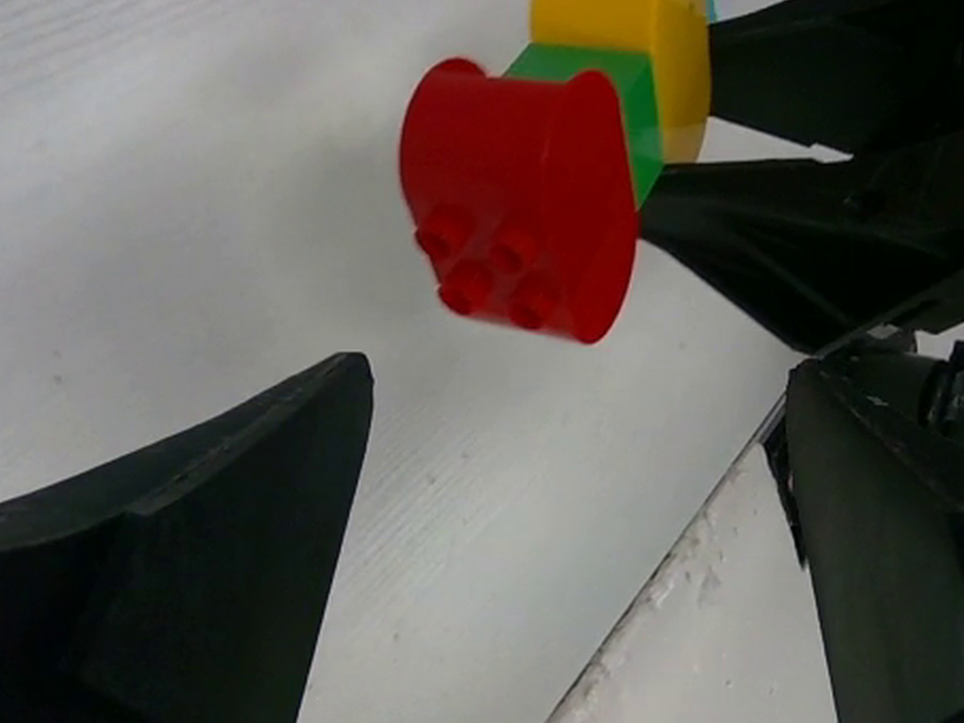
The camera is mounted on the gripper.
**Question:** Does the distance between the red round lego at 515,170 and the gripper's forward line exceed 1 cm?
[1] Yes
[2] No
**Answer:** [1]

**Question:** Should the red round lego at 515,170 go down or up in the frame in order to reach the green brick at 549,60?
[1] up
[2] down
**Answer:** [1]

